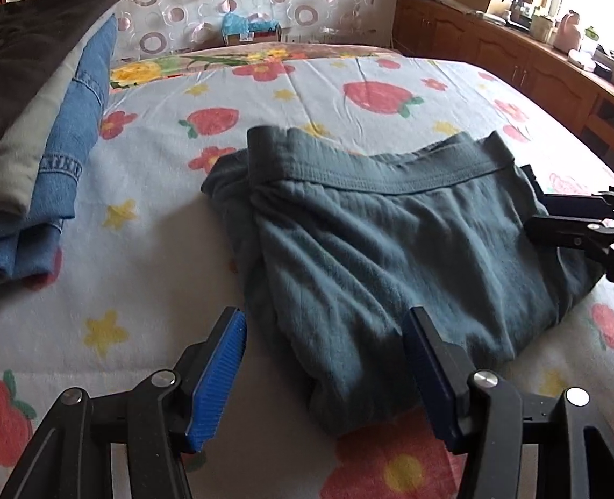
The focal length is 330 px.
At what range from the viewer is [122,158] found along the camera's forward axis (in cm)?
21.5

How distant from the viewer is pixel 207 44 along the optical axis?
159.6cm

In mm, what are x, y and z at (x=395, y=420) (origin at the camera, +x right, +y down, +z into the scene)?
(35, 69, 119)

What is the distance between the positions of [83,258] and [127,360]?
0.071 metres

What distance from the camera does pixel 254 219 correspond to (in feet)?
0.504

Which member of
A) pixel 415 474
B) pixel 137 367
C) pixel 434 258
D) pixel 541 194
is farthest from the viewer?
pixel 541 194

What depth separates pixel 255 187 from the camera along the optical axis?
0.155 metres

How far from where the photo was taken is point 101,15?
0.164 meters

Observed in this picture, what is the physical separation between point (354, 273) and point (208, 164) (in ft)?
0.441

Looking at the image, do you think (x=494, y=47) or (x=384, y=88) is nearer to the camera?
(x=384, y=88)

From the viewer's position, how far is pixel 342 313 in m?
0.119

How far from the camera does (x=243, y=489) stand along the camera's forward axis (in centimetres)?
9.8

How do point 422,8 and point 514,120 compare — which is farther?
point 422,8

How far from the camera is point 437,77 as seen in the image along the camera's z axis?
1.144 ft

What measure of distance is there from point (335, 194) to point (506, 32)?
62.29 inches

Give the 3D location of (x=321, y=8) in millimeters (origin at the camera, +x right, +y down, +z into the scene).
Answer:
(70, -1410, 1583)

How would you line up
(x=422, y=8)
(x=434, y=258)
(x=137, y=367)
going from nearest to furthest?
(x=137, y=367), (x=434, y=258), (x=422, y=8)

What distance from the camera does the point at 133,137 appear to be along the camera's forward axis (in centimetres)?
23.3

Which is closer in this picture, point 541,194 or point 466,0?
point 541,194

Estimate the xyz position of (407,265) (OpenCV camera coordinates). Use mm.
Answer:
(45, 8, 145)

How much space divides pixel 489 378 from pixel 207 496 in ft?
0.344

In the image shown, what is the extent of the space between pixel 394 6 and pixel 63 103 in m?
2.241

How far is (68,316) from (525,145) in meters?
0.381
